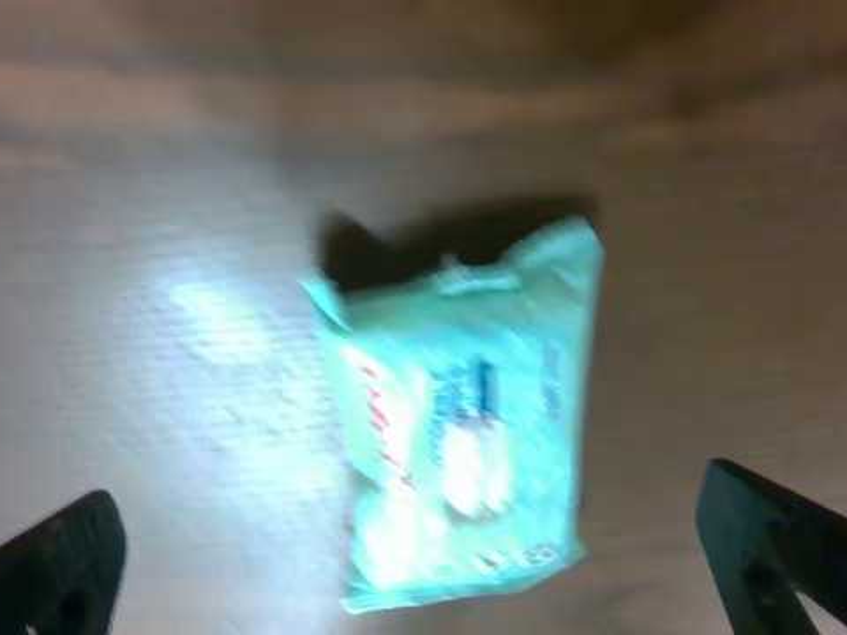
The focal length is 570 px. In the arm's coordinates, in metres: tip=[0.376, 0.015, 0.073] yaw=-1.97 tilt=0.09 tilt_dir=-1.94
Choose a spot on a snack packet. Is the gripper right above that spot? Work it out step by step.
Snack packet: pixel (456, 350)
Spot straight below the gripper: (369, 362)
Error right in the image ≈ 0.023 m
Error up in the image ≈ 0.003 m
Image right, in the arm's axes = (cos(yaw), sin(yaw)) = (cos(-1.97), sin(-1.97)) = (-0.389, -0.921)
Image up, in the arm's axes = (-sin(yaw), cos(yaw)) = (0.921, -0.389)
Move = error right * image right + error up * image up = 0.023 * (-0.389, -0.921) + 0.003 * (0.921, -0.389) = (-0.006, -0.022) m
Target = tip + move = (0.376, 0.015) + (-0.006, -0.022) = (0.370, -0.007) m
Length of the move = sqrt((-0.006)^2 + (-0.022)^2) = 0.023 m
Lined up (within 0.02 m)? 0.023 >= 0.02, so no
